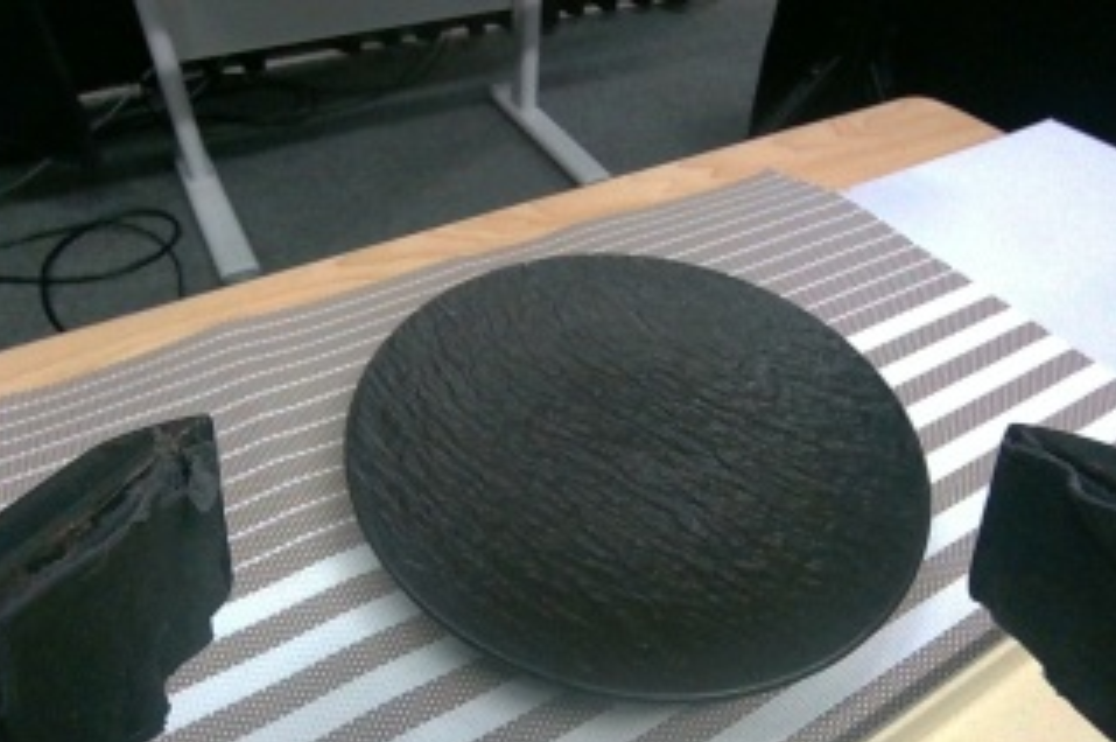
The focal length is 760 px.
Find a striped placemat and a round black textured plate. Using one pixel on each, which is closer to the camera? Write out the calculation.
Striped placemat: pixel (351, 733), depth ≈ 22.2 cm
Round black textured plate: pixel (638, 484), depth ≈ 27.9 cm
Comparison: 22.2 < 27.9
Answer: striped placemat
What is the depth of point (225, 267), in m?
1.353
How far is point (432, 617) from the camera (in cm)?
22.6
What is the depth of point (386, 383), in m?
0.291
